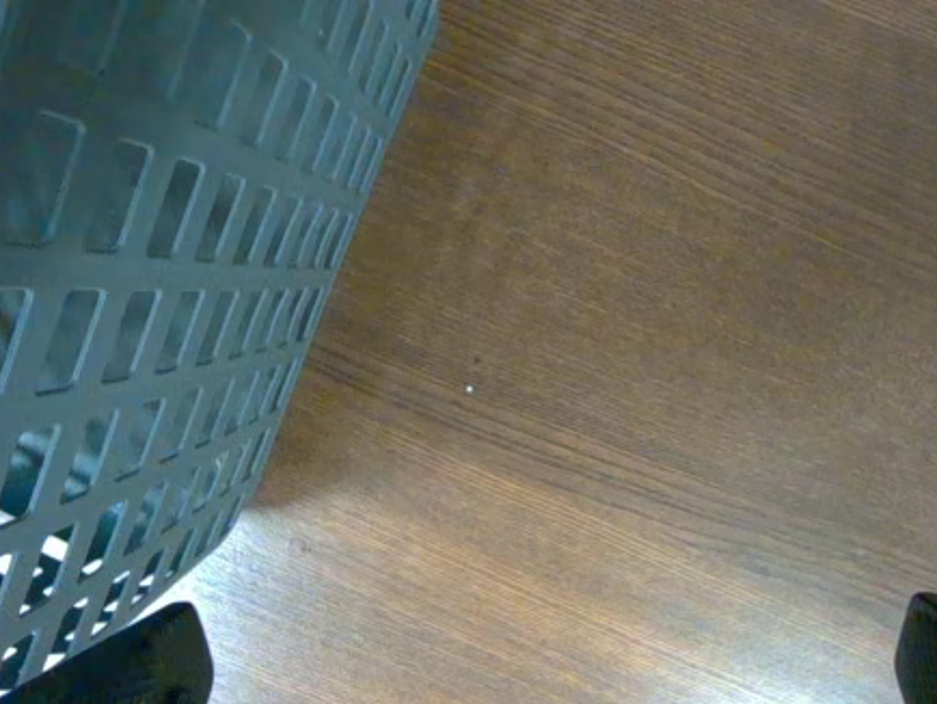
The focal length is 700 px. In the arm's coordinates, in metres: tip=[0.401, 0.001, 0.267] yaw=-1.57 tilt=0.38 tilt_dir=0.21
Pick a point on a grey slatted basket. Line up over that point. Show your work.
Grey slatted basket: at (128, 143)
Spot straight below the gripper: (602, 413)
Error right in the image ≈ -0.100 m
Error up in the image ≈ 0.082 m
Image right, in the arm's axes = (cos(yaw), sin(yaw)) = (cos(-1.57), sin(-1.57)) = (0.001, -1.000)
Image up, in the arm's axes = (-sin(yaw), cos(yaw)) = (1.000, 0.001)
Move = error right × image right + error up × image up = -0.100 × (0.001, -1.000) + 0.082 × (1.000, 0.001) = (0.082, 0.100) m
New position = tip + move = (0.401, 0.001) + (0.082, 0.100) = (0.483, 0.101) m
Length of the move = √(0.082² + 0.100²) = 0.129 m
Lined up before moving (within 0.02 m)? 0.129 ≥ 0.02, so no
